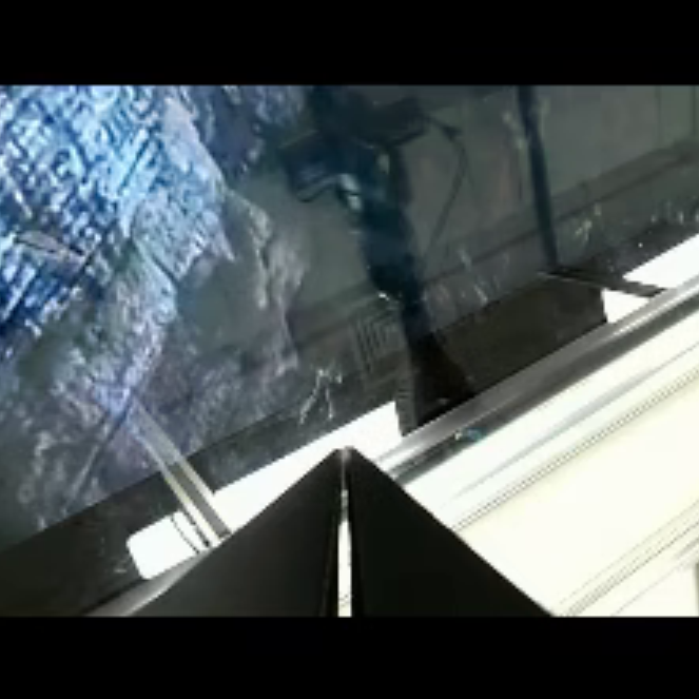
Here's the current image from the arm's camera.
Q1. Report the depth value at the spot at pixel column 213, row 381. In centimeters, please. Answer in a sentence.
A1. From where the picture was taken, the spot at pixel column 213, row 381 is about 31 cm away.

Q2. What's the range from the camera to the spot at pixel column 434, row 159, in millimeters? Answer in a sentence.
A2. The spot at pixel column 434, row 159 is at a depth of 339 mm.

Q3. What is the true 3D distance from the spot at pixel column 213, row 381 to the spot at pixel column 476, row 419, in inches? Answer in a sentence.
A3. Between the spot at pixel column 213, row 381 and the spot at pixel column 476, row 419, the distance is 6 in.

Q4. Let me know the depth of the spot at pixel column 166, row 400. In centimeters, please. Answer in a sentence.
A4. In camera coordinates, the spot at pixel column 166, row 400 has a depth of 31 cm.

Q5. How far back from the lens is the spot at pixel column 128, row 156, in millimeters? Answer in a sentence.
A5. The camera is separated from the spot at pixel column 128, row 156 by 274 mm.

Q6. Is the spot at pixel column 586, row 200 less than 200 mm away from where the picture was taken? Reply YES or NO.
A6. NO

